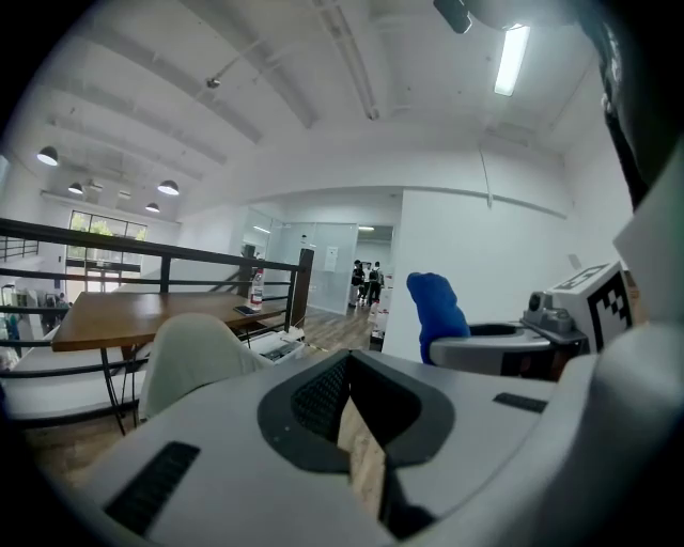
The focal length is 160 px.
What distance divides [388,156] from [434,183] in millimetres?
706

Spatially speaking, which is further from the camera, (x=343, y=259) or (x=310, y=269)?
(x=343, y=259)

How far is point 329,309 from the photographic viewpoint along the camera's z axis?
4.080 m

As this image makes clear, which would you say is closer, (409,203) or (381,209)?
(409,203)

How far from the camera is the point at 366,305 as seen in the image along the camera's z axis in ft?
14.246

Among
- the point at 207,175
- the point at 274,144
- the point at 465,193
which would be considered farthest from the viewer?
the point at 207,175

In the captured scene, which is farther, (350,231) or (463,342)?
(350,231)

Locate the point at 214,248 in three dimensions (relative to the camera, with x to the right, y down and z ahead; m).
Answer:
(-3.093, -0.576, 3.226)

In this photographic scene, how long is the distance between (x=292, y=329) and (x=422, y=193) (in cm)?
245.4

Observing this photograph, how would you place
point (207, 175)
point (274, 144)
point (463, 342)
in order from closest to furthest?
1. point (463, 342)
2. point (274, 144)
3. point (207, 175)

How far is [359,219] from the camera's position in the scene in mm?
3906

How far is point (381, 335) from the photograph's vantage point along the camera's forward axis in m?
1.959

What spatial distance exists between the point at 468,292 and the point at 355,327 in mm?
2116

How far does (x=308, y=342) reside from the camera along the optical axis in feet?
6.881

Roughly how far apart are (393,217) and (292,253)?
2958 mm

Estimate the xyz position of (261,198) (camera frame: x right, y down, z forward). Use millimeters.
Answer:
(-1520, -1366, 2623)

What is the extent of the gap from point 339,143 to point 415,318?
2.676 meters

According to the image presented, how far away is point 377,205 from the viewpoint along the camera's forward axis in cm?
373.5

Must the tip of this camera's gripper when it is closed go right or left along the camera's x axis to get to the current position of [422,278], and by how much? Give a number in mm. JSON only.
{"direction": "right", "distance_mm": 65}

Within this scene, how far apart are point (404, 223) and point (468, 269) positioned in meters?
0.887

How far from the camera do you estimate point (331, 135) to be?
85.42 inches

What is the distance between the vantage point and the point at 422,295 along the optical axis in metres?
0.138

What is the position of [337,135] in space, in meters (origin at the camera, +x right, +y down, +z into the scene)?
(-0.115, -2.207, 2.132)

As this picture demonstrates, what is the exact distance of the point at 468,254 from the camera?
1.508m

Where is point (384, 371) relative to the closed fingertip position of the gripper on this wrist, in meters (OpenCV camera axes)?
(0.013, -0.002, -0.035)

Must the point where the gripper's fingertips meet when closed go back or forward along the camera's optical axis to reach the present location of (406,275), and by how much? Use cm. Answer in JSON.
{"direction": "forward", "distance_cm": 164.8}

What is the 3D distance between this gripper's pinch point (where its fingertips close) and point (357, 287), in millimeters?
4252
